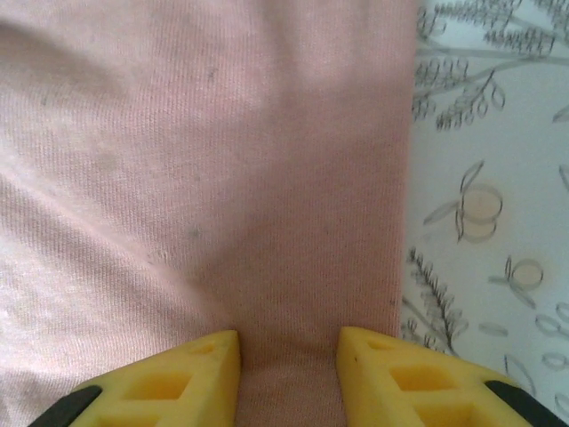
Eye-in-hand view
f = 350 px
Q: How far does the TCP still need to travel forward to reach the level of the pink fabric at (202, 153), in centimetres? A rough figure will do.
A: Around 2 cm
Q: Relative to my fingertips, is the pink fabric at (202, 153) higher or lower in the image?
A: Higher
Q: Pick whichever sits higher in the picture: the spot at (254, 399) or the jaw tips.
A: The jaw tips
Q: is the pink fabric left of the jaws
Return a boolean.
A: True
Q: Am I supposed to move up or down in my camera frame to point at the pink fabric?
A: Up
